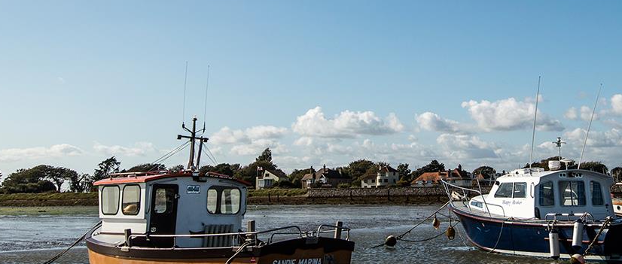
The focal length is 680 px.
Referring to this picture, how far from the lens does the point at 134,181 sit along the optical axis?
17.9 meters

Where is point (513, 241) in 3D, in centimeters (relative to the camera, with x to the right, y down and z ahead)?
(795, 432, 2596)

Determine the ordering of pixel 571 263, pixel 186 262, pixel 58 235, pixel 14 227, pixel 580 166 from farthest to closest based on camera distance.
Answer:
pixel 14 227 > pixel 58 235 > pixel 580 166 > pixel 571 263 > pixel 186 262

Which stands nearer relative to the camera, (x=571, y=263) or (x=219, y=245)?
(x=219, y=245)

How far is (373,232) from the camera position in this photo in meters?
44.0

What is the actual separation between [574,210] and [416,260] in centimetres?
648

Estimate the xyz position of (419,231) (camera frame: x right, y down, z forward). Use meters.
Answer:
(6.93, 6.31, 42.78)

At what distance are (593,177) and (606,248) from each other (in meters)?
3.57

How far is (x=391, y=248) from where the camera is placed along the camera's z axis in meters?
32.2

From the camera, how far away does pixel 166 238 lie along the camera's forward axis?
1657 cm

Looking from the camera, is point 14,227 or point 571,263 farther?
point 14,227

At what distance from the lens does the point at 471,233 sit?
2878 centimetres

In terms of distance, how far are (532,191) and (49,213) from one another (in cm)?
6660

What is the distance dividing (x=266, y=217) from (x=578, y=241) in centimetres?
4697

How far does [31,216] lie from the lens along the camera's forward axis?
2899 inches

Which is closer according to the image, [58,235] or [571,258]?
[571,258]

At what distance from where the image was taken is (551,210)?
25552 millimetres

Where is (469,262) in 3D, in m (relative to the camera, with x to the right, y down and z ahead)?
(6.04, 4.95, 25.42)

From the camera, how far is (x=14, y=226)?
57.3 meters

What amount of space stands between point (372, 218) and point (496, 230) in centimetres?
3515

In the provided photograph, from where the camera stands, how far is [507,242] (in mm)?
26334

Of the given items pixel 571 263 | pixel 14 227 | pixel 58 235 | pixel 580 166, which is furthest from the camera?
pixel 14 227

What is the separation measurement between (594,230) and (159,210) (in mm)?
14684
